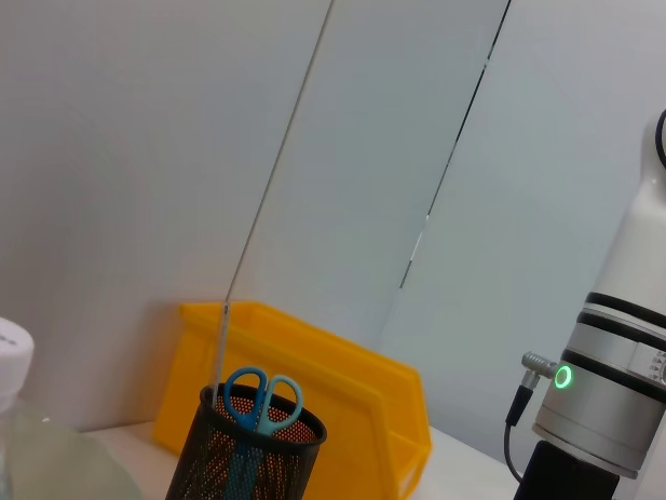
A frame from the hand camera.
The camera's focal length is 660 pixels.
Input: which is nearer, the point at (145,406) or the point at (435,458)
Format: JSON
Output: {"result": "point at (145,406)"}
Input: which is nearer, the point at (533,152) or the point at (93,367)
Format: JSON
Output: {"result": "point at (93,367)"}
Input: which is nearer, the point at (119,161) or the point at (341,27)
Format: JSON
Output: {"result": "point at (119,161)"}
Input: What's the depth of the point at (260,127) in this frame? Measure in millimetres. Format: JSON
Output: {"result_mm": 577}
